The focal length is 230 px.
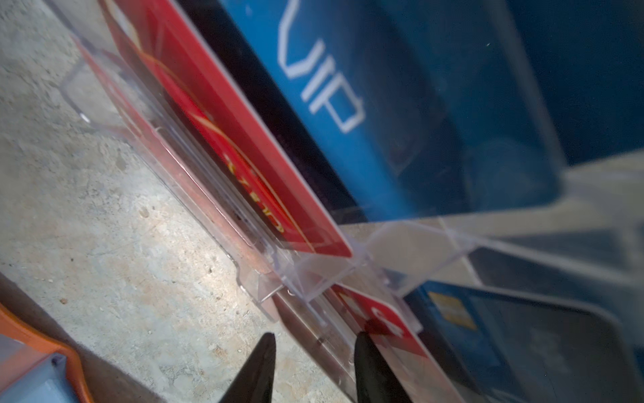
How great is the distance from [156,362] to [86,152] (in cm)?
11.6

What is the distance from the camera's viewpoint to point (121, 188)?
4.41 inches

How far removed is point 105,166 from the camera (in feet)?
0.358

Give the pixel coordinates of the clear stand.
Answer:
[303,271]

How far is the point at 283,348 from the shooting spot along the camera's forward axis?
0.463ft

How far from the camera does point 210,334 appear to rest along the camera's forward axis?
5.33 inches

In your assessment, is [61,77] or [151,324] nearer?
[61,77]

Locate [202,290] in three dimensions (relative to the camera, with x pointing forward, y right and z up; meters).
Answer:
(0.128, -0.061, -0.039)

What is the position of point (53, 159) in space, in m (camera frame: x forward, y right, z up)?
(0.107, -0.122, 0.026)

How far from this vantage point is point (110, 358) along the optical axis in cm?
13.5

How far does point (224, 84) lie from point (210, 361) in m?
0.152

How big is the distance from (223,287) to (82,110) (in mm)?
102

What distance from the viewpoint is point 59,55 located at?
9.7cm

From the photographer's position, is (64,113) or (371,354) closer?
(371,354)

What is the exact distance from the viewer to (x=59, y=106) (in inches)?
4.00

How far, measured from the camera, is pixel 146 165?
110 mm

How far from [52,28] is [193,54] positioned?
0.360 feet

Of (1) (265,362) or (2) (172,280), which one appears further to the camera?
(2) (172,280)
